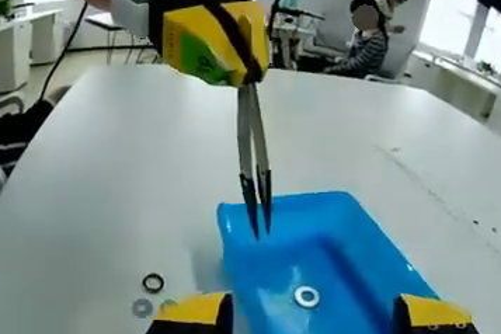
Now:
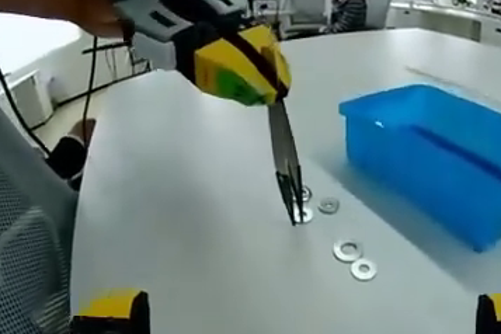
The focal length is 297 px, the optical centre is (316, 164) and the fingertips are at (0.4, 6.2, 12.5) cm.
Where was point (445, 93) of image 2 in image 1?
[366, 213]
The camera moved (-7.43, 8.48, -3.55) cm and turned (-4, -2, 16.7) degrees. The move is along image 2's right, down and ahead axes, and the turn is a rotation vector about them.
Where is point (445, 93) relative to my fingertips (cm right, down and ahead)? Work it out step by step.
In image 1: (366, 213)
Lens distortion: too large to triangulate
Depth by eye ≈ 28.2 cm
Right of the camera ≈ 13.5 cm
Down from the camera ≈ -7.4 cm
From the fingertips = (right, down, depth) − fingertips = (13.5, -7.4, 28.2) − (0.4, 6.2, 12.5) = (13.1, -13.6, 15.7) cm
Between the fingers? no
